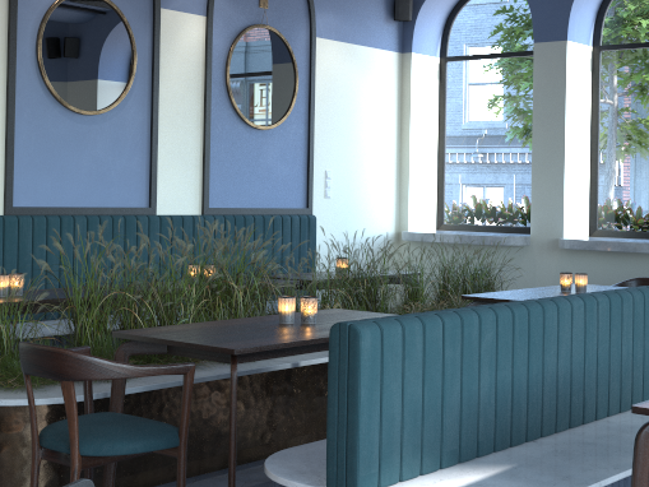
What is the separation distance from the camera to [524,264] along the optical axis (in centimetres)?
986

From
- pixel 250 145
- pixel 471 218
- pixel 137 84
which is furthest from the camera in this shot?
pixel 471 218

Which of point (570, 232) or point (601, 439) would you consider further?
point (570, 232)

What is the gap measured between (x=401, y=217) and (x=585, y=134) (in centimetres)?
190

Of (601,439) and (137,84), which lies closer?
(601,439)

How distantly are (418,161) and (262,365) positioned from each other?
17.8 feet

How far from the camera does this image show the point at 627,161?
975 cm

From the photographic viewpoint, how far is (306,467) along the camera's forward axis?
367cm

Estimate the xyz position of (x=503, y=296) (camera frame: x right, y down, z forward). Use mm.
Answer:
(1038, 306, 6600)

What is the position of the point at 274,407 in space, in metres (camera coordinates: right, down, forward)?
(-0.25, 0.82, 5.72)

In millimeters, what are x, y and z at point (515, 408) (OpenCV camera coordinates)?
(673, 579, 4016)

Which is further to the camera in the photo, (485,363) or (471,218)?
(471,218)

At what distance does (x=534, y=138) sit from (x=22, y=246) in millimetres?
4581

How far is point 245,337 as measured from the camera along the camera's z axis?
451cm

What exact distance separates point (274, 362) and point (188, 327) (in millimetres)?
1022

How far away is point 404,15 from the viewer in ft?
34.2

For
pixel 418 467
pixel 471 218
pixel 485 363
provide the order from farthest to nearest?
pixel 471 218
pixel 485 363
pixel 418 467

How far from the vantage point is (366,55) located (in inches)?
402

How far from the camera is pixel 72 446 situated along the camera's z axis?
3.92 m

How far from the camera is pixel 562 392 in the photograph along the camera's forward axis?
428cm

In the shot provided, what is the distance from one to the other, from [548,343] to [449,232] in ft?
20.3

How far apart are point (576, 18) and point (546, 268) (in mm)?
2164

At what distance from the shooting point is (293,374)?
5823 mm
